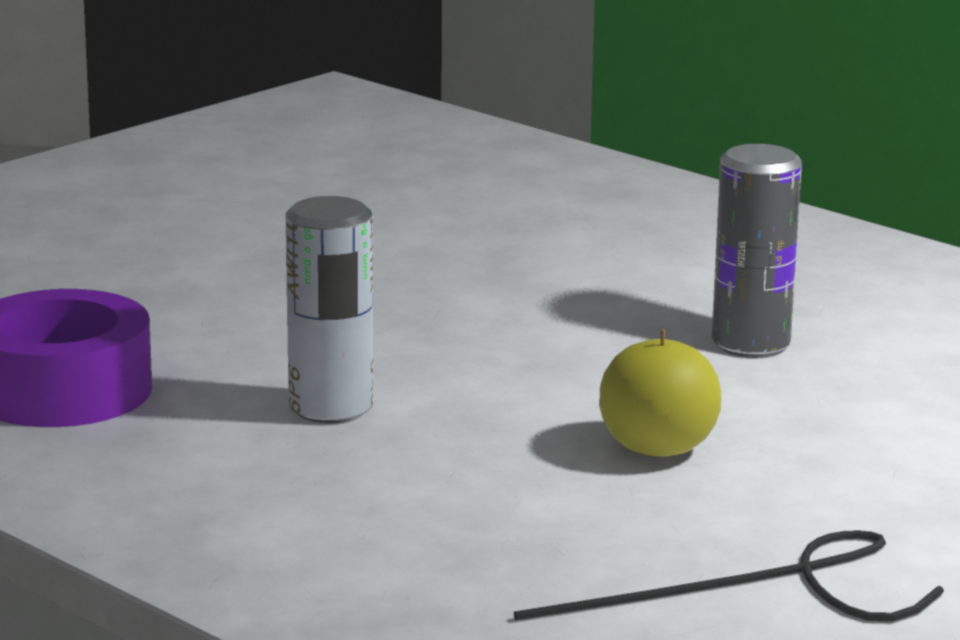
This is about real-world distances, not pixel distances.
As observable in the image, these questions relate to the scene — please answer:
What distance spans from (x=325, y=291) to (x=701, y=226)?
0.47 meters

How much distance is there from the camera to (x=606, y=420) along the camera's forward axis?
1.56m

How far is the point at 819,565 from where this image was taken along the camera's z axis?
1436 mm

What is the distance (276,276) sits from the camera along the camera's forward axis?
1853 mm

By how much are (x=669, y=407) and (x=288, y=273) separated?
0.25m

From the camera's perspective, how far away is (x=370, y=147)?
2.13m

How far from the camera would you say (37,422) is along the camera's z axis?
160.3 centimetres

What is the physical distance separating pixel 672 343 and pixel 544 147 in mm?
600

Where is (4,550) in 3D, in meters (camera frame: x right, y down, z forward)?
(-0.269, 0.131, 1.471)

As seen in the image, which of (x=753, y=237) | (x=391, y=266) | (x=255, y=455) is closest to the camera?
(x=255, y=455)

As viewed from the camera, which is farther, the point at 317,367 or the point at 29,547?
the point at 317,367

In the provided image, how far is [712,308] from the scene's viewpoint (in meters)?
1.80

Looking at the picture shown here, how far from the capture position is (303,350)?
1.60 metres

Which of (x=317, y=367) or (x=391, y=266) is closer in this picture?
(x=317, y=367)

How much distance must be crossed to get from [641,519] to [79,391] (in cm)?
36.2

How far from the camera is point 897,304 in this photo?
1.82 meters

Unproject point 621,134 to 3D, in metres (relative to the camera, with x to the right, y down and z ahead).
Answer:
(0.174, -0.228, 3.188)

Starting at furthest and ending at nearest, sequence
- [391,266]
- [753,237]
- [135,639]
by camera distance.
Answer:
[391,266]
[753,237]
[135,639]

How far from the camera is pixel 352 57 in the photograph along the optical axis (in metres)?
4.32

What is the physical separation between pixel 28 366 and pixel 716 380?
1.376ft

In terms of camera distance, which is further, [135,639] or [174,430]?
[174,430]

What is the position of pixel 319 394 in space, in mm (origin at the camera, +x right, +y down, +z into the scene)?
(-99, 46, 1603)

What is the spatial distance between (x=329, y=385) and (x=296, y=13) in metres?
2.66
